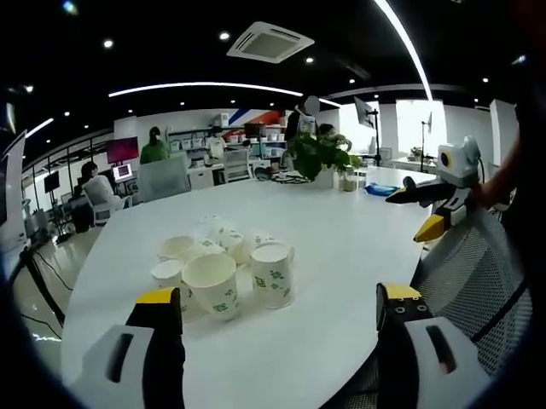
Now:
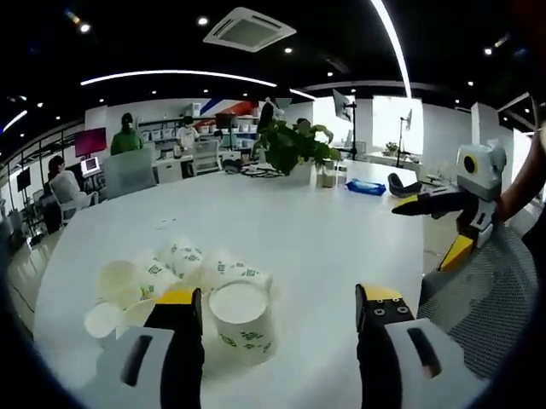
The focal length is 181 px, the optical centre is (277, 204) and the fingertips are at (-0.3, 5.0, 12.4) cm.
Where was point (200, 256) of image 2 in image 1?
[242, 235]
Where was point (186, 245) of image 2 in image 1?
[231, 228]
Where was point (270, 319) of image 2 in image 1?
[290, 272]
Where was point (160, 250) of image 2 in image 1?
[210, 232]
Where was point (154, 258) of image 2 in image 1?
[206, 236]
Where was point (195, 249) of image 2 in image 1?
[238, 231]
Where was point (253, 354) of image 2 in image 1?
[276, 295]
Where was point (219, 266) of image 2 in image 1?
[257, 239]
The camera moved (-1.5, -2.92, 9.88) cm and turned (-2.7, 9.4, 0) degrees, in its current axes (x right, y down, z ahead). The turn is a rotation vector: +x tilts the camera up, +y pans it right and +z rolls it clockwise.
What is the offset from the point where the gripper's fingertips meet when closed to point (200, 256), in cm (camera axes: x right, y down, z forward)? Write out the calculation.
Same point in image 1: (242, 235)
Lens distortion: too large to triangulate
Depth ≈ 23.6 cm
Right of the camera ≈ -11.0 cm
Down from the camera ≈ 7.5 cm
From the fingertips = (right, down, depth) − fingertips = (-11.0, 7.5, 23.6) − (-0.3, 5.0, 12.4) = (-10.7, 2.5, 11.2) cm
Is that point where the fingertips would close? no
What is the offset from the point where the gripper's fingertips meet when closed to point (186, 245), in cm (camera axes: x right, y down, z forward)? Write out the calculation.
Same point in image 1: (231, 228)
Lens distortion: too large to triangulate
Depth ≈ 24.7 cm
Right of the camera ≈ -13.9 cm
Down from the camera ≈ 6.4 cm
From the fingertips = (right, down, depth) − fingertips = (-13.9, 6.4, 24.7) − (-0.3, 5.0, 12.4) = (-13.6, 1.4, 12.3) cm
Is that point where the fingertips would close? no
